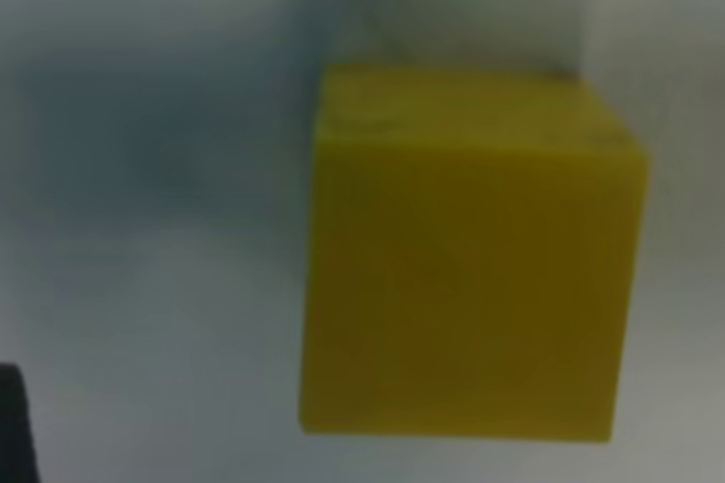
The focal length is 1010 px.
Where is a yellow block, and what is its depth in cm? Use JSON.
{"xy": [479, 197], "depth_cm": 11.9}
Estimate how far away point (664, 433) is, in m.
0.17
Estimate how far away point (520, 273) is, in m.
0.12
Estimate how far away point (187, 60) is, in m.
0.15
